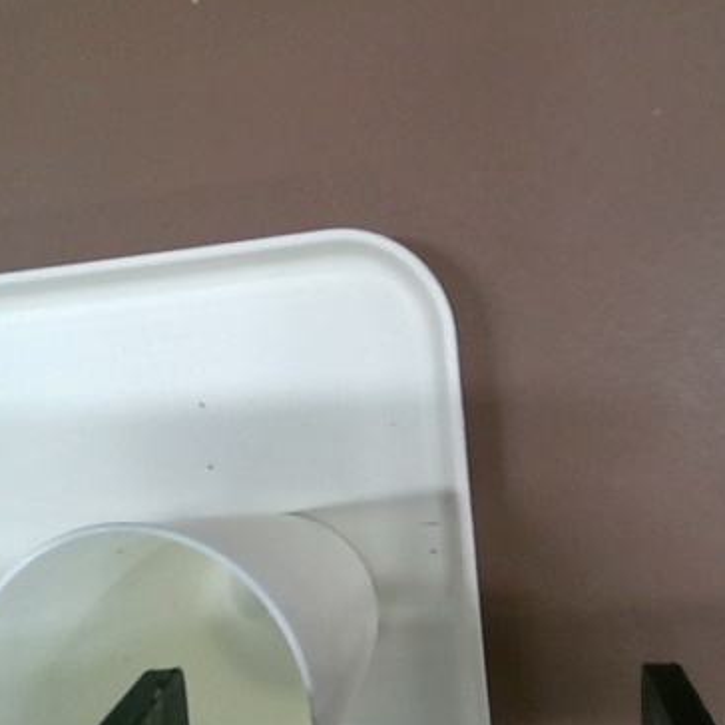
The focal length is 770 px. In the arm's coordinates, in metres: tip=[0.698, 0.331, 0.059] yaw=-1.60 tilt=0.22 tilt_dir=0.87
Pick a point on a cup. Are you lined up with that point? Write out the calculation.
Cup: at (297, 654)
Going straight down, the gripper lands at: (459, 611)
Gap right in the image ≈ -0.018 m
Gap up in the image ≈ 0.010 m (measured parallel to the ground, though from here the point appears below the landing spot)
Image right, in the arm's axes = (cos(yaw), sin(yaw)) = (cos(-1.60), sin(-1.60)) = (-0.029, -1.000)
Image up, in the arm's axes = (-sin(yaw), cos(yaw)) = (1.000, -0.029)
Move = gap right · image right + gap up · image up = -0.018 · (-0.029, -1.000) + 0.010 · (1.000, -0.029) = (0.011, 0.018) m
Goal = tip + move = (0.698, 0.331) + (0.011, 0.018) = (0.709, 0.349) m
Length of the move = √(0.011² + 0.018²) = 0.021 m
Lined up (within 0.02 m)? 0.021 ≥ 0.02, so no
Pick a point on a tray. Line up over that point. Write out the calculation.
Tray: at (267, 375)
Going straight down, the gripper lands at: (459, 611)
Gap right in the image ≈ -0.057 m
Gap up in the image ≈ 0.068 m
Image right, in the arm's axes = (cos(yaw), sin(yaw)) = (cos(-1.60), sin(-1.60)) = (-0.029, -1.000)
Image up, in the arm's axes = (-sin(yaw), cos(yaw)) = (1.000, -0.029)
Move = gap right · image right + gap up · image up = -0.057 · (-0.029, -1.000) + 0.068 · (1.000, -0.029) = (0.070, 0.055) m
Goal = tip + move = (0.698, 0.331) + (0.070, 0.055) = (0.768, 0.386) m
Length of the move = √(0.070² + 0.055²) = 0.089 m
Lined up before moving (within 0.02 m)? 0.089 ≥ 0.02, so no
